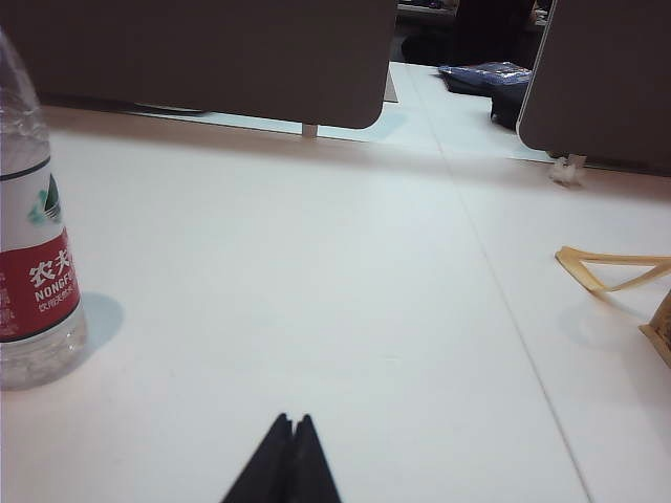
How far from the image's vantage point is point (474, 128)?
84.4 centimetres

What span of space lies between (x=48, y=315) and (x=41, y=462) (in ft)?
0.245

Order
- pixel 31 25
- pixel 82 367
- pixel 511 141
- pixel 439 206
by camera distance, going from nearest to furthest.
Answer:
pixel 82 367 → pixel 439 206 → pixel 31 25 → pixel 511 141

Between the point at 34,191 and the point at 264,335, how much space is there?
16.4 cm

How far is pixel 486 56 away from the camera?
2270 mm

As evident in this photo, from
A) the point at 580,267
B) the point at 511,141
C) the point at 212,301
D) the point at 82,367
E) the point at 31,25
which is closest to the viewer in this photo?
the point at 82,367

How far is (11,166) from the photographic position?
0.218 meters

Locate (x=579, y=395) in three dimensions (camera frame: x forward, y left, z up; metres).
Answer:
(0.316, -0.157, -0.096)

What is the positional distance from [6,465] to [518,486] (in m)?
0.260

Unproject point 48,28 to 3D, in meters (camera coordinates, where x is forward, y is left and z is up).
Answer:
(0.631, 0.388, 0.293)

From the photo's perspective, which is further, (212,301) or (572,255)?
(572,255)

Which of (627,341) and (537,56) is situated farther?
(537,56)

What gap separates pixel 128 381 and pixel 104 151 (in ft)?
1.267

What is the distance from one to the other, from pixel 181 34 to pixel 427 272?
465 millimetres

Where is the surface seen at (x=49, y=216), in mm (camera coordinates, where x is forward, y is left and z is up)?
(245, 149, 17)

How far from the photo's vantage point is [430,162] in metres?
0.670

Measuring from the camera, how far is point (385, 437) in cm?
27.2

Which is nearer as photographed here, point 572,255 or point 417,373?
point 417,373

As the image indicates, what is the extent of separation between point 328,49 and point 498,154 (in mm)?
302

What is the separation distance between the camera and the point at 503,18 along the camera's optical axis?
217.8 centimetres

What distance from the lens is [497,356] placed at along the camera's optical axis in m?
0.340

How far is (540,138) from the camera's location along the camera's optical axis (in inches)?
27.51

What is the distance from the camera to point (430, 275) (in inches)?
16.63
